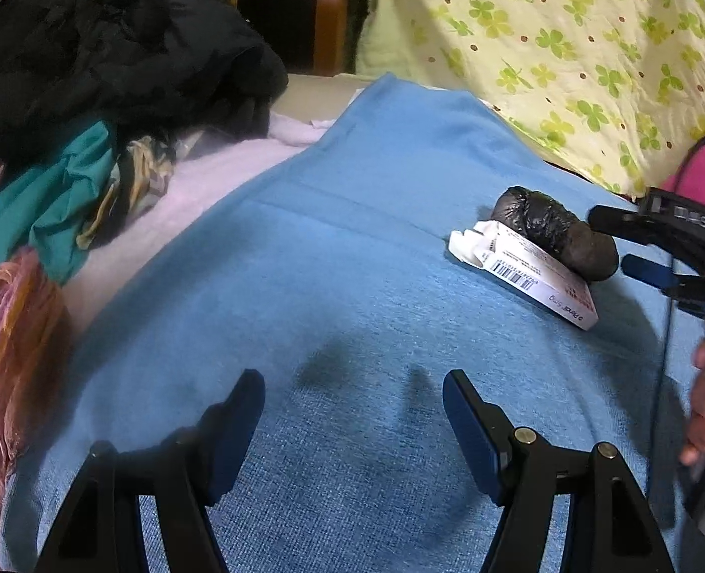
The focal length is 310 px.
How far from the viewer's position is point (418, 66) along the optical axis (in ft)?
2.348

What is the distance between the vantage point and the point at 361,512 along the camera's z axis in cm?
9.5

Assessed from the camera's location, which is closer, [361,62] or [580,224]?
[580,224]

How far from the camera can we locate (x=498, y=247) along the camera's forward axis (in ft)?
0.587

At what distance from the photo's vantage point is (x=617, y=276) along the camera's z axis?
222 millimetres

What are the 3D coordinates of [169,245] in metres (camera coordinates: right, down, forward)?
(-0.137, -0.032, 0.202)

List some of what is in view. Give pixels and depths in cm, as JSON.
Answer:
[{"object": "black bag", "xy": [556, 231], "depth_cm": 19.9}]

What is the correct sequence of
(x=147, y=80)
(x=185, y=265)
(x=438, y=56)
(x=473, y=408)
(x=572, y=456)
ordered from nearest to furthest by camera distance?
(x=572, y=456), (x=473, y=408), (x=185, y=265), (x=147, y=80), (x=438, y=56)

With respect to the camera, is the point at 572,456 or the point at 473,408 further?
the point at 473,408

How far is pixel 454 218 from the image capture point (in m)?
0.255

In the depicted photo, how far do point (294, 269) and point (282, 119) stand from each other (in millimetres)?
412

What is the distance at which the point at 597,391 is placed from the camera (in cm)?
13.6

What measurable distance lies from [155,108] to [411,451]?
1.402 feet

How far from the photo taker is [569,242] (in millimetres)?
192

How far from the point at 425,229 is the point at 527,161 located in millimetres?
361

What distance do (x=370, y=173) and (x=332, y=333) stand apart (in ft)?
0.695

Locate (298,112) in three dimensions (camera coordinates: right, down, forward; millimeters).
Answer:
(-97, -313, 485)

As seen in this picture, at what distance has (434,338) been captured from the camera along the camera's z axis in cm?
15.9
